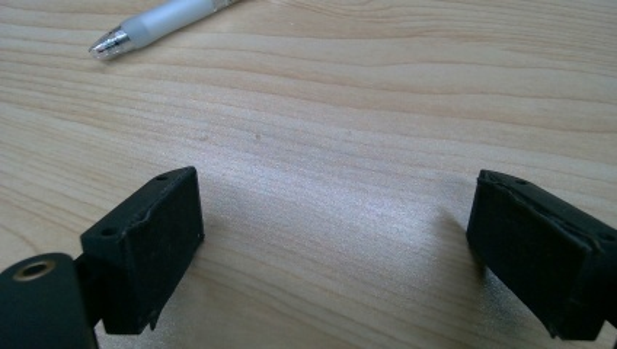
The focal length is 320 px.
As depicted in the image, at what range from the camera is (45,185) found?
10.7cm

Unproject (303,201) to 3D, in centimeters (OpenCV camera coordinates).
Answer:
(-0.2, 0.9, 10.5)

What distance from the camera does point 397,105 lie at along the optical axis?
4.86 inches

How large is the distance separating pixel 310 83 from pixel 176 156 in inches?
2.31

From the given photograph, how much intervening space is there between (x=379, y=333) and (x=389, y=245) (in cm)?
2.6

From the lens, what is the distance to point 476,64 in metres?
0.13

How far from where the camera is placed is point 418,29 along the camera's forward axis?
143 mm

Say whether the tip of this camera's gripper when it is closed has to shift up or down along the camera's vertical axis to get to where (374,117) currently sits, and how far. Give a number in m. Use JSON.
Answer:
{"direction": "up", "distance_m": 0.028}

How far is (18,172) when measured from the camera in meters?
0.11

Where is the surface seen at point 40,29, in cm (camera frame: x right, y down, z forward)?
(-12.1, -6.5, 14.2)

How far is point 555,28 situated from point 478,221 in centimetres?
12.0

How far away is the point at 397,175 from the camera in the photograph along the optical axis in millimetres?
110

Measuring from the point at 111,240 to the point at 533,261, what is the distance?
3.34 inches

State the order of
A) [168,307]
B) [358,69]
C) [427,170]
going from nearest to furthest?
1. [168,307]
2. [427,170]
3. [358,69]

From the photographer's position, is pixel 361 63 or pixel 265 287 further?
pixel 361 63

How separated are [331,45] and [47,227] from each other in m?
0.12

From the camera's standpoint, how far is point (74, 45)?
13.8 cm

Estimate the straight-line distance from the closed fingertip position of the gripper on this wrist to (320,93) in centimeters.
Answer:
4.1

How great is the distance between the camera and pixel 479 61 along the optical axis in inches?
5.28

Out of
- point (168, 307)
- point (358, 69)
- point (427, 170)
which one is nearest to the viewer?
point (168, 307)

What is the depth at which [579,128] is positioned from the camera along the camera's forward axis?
0.391ft

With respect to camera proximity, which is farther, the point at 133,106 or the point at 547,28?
the point at 547,28

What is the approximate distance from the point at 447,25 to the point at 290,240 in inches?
4.79

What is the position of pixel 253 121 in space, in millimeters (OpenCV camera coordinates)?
(-20, -20, 120)

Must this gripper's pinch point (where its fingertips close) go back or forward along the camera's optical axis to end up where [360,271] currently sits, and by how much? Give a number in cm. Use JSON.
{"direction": "back", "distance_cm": 1.7}

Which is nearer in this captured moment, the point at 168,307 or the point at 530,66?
the point at 168,307

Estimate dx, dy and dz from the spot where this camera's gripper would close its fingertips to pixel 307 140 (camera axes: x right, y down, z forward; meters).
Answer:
(-0.009, -0.019, 0.004)
